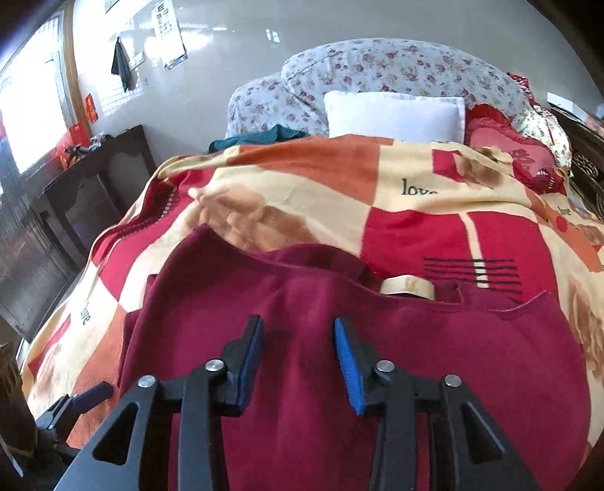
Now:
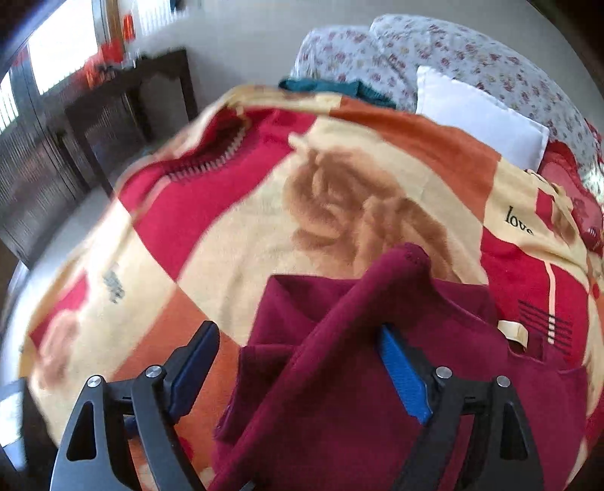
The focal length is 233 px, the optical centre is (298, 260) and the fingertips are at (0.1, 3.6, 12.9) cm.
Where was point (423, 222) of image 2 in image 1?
[283, 220]
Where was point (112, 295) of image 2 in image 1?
[83, 321]
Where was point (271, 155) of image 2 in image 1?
[182, 207]
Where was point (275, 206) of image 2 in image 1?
[174, 240]
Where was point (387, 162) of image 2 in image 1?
[260, 185]
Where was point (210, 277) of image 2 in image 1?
[133, 293]
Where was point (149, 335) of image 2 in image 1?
[102, 342]
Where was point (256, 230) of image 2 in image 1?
[159, 257]
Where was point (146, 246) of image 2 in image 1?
[104, 284]
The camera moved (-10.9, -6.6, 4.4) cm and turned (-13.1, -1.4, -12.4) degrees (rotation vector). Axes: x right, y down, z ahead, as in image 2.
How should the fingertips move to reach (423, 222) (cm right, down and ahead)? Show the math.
Same point in image 1: (283, 220)
Lens distortion: too large to triangulate
Depth ≈ 18.5 cm
Right of the camera ≈ 11.3 cm
Down from the camera ≈ -3.5 cm
From the fingertips = (right, down, depth) - fingertips = (11.3, -3.5, 18.5) - (0.1, 3.6, 12.9) = (11.2, -7.1, 5.6) cm
Between the fingers? no
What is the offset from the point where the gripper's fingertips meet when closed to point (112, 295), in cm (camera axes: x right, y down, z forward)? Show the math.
Same point in image 1: (83, 321)
Lens distortion: noticeable, but triangulation still works here
Without the rotation = (83, 321) rotated by (13.1, 1.4, 12.4) degrees = (93, 221)
Disparity in y = 221 - 295 = -74 px
Pixels from centre = 221 - 260 = -39 px
Depth = (focal length × move down - pixels from centre × move ahead) / disparity = (233 × (-6.6) - (-39) × 4.4) / (-74) = (-1537.8 - (-171.6)) / (-74) = -1366.2 / (-74) = 18.5 cm
Right of the camera ≈ -19.6 cm
Down from the camera ≈ 3.7 cm
From the fingertips = (right, down, depth) - fingertips = (-19.6, 3.7, 18.5) - (0.1, 3.6, 12.9) = (-19.7, 0.1, 5.6) cm
Between the fingers? no
